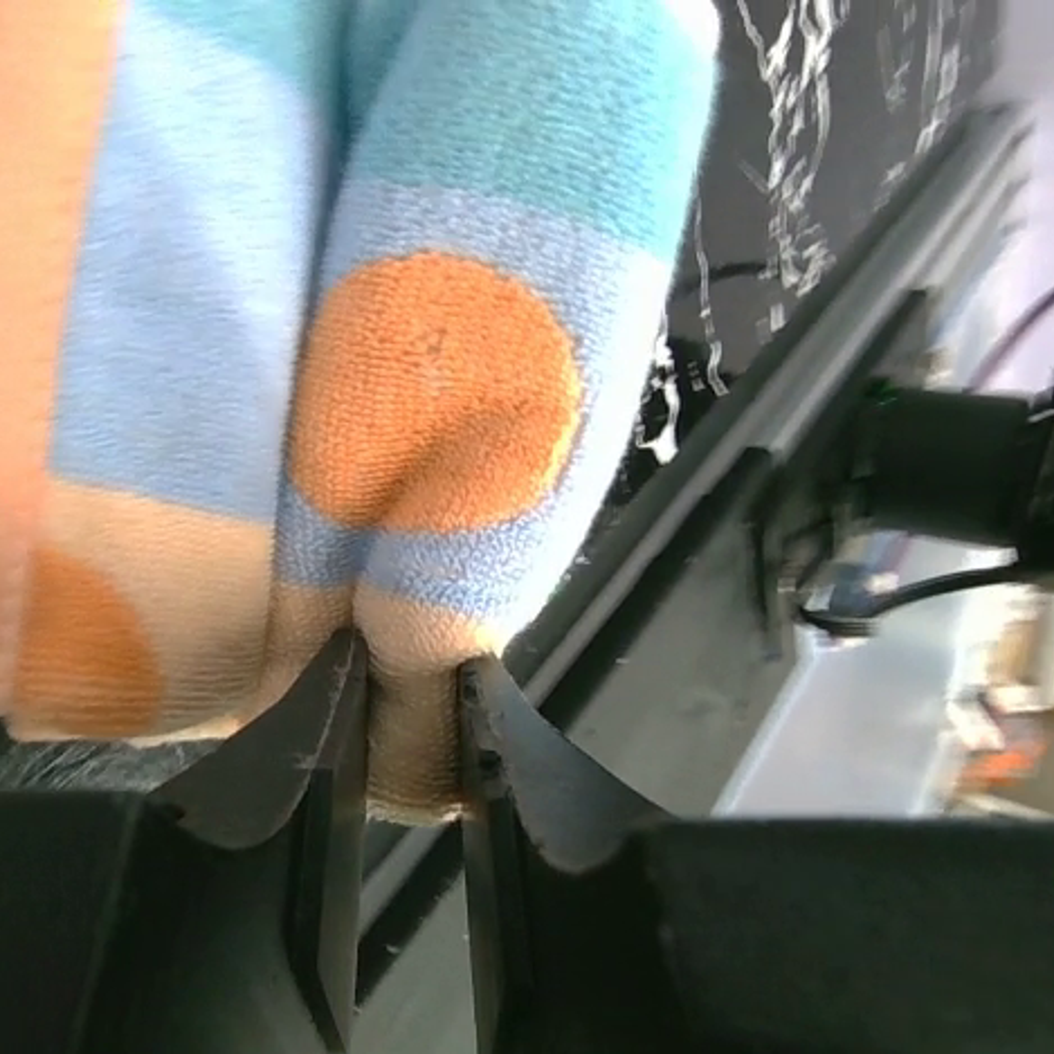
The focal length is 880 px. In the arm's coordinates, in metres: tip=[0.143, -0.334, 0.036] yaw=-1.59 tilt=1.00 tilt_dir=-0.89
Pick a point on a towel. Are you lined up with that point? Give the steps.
Towel: at (284, 291)
Where the gripper would land if it went straight down: (297, 618)
Offset right in the picture ≈ -0.021 m
Offset up in the picture ≈ 0.060 m
Picture right, in the arm's axes = (cos(yaw), sin(yaw)) = (cos(-1.59), sin(-1.59)) = (-0.019, -1.000)
Picture up, in the arm's axes = (-sin(yaw), cos(yaw)) = (1.000, -0.019)
Move = offset right × picture right + offset up × picture up = -0.021 × (-0.019, -1.000) + 0.060 × (1.000, -0.019) = (0.060, 0.020) m
New position = tip + move = (0.143, -0.334) + (0.060, 0.020) = (0.203, -0.314) m
Distance to move = √(0.060² + 0.020²) = 0.063 m
Lined up (within 0.02 m)? 0.063 ≥ 0.02, so no
